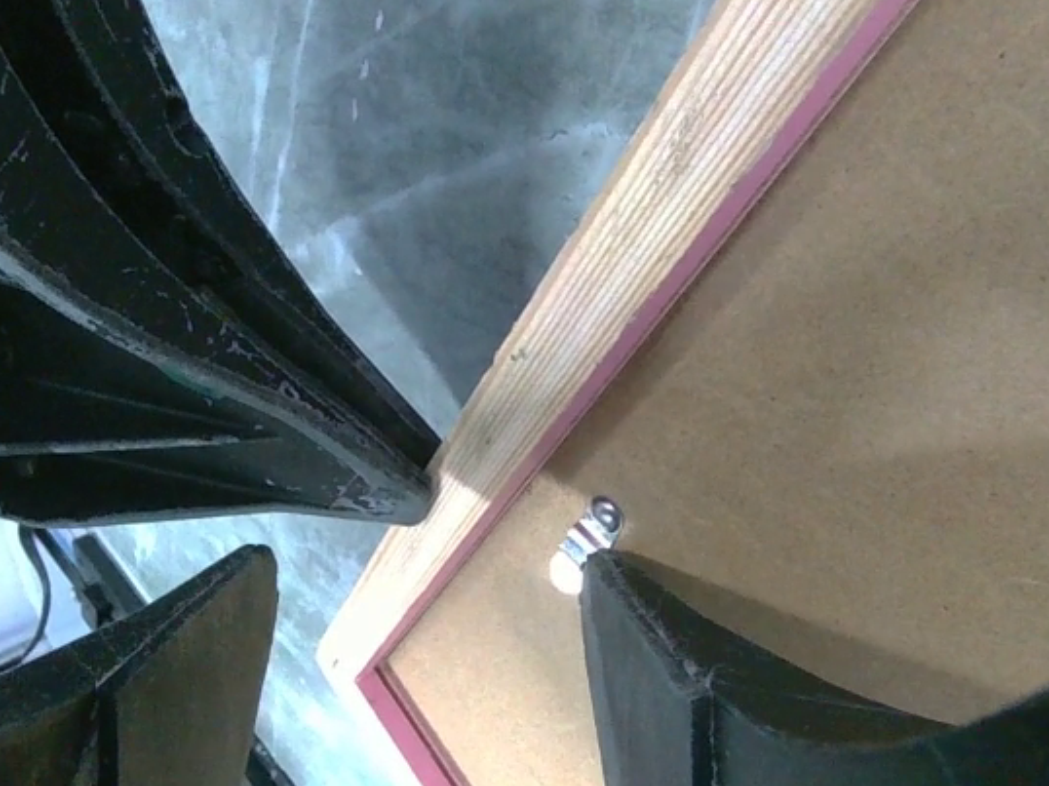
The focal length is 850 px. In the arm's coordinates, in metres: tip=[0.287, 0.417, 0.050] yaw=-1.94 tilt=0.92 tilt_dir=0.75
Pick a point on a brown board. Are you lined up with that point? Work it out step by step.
Brown board: at (925, 437)
Where the gripper would land if lowered straight down: (530, 515)
Offset right in the image ≈ 0.063 m
Offset up in the image ≈ 0.042 m
Image right, in the arm's axes = (cos(yaw), sin(yaw)) = (cos(-1.94), sin(-1.94)) = (-0.361, -0.933)
Image up, in the arm's axes = (-sin(yaw), cos(yaw)) = (0.933, -0.361)
Move = offset right × image right + offset up × image up = 0.063 × (-0.361, -0.933) + 0.042 × (0.933, -0.361) = (0.016, -0.074) m
Target = tip + move = (0.287, 0.417) + (0.016, -0.074) = (0.303, 0.343) m
Length of the move = √(0.016² + (-0.074)²) = 0.076 m
Lined up (within 0.02 m)? 0.076 ≥ 0.02, so no
